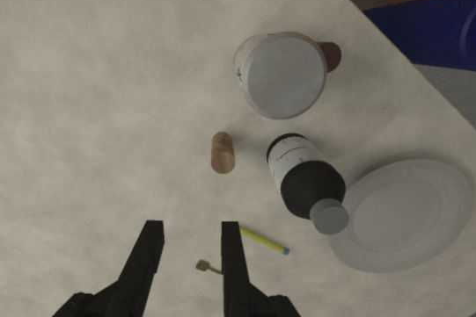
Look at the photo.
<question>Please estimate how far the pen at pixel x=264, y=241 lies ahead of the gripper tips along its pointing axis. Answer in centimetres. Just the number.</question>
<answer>20.7</answer>
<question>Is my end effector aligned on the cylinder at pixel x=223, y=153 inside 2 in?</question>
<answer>yes</answer>
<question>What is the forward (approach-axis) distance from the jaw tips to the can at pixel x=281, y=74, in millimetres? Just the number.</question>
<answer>92</answer>
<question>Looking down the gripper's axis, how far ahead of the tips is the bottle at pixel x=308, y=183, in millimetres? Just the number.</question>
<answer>102</answer>
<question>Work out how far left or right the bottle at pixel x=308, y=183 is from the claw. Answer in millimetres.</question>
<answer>99 right</answer>
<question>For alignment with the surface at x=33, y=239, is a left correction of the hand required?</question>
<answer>yes</answer>
